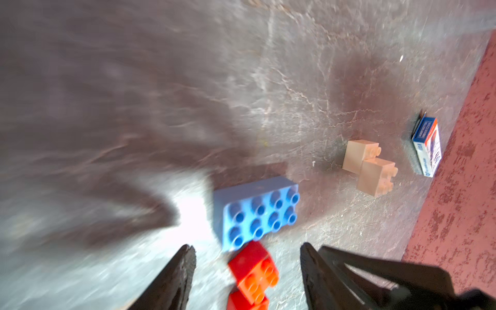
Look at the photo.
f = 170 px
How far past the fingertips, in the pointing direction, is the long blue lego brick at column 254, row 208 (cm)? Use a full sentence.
Along the gripper's pointing direction, the long blue lego brick at column 254, row 208 lies ahead of the fingertips by 2.3 cm.

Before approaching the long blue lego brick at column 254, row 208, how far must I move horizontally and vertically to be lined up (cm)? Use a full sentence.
The sideways and vertical offset from the gripper's axis to the long blue lego brick at column 254, row 208 is 0.5 cm to the right and 0.9 cm up.

